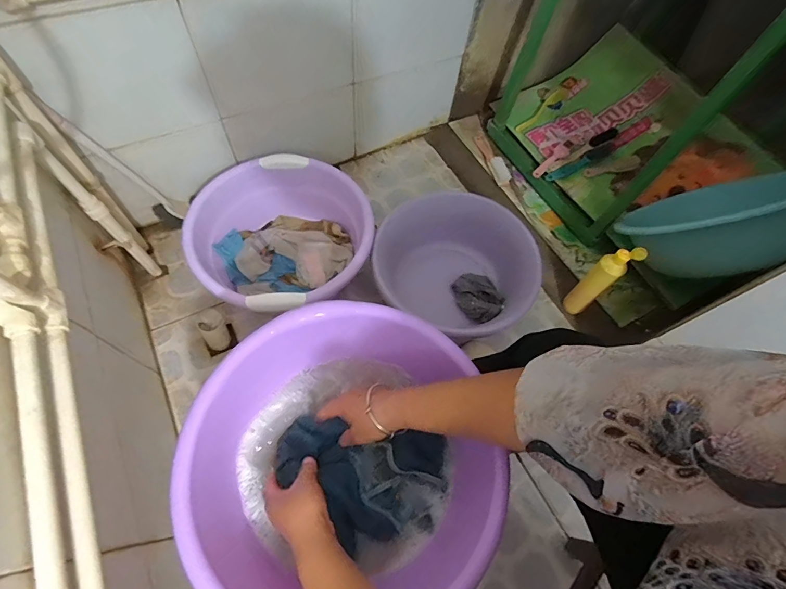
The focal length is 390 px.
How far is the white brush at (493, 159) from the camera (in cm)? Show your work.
Edge pixels: (478, 131), (508, 186)
Real size parallel to the image plane ~ 18.6 cm
Size in the image = sqrt((508 - 478)**2 + (186 - 131)**2) = 63 px
Depth = focal length * real size / size in the image = 390 * 18.6 / 63 = 115.1 cm
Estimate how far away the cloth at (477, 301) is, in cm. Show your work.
Edge pixels: (461, 274), (492, 319)
Real size parallel to the image plane ~ 13.2 cm
Size in the image = sqrt((492 - 461)**2 + (319 - 274)**2) = 55 px
Depth = focal length * real size / size in the image = 390 * 13.2 / 55 = 93.6 cm
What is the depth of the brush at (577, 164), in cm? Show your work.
Edge pixels: (547, 180), (614, 145)
Real size parallel to the image plane ~ 20.6 cm
Size in the image = sqrt((614 - 547)**2 + (180 - 145)**2) = 76 px
Depth = focal length * real size / size in the image = 390 * 20.6 / 76 = 105.7 cm
